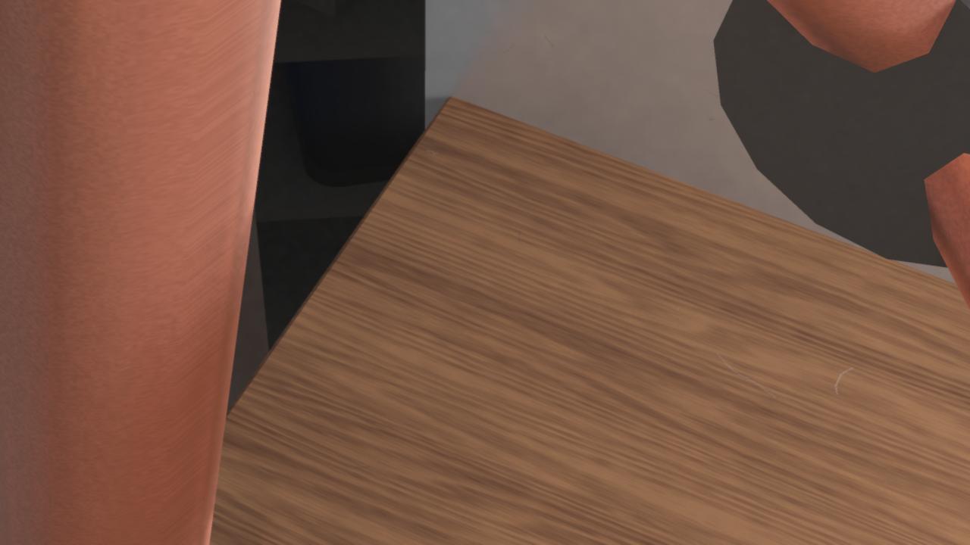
So how far away from us is the point at (x=712, y=235) in this picture? Use cm. Answer in JSON. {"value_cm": 76.3}
How much farther off is the point at (x=281, y=51) than the point at (x=849, y=42)? Use cm. Answer in JSON. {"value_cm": 119.9}
How far does the camera sit from the point at (x=151, y=88)? Use cm. Answer in JSON. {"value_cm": 28.5}
Can you tell me which is farther away, the point at (x=514, y=544) or the point at (x=35, y=130)? Answer in JSON. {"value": "point at (x=514, y=544)"}
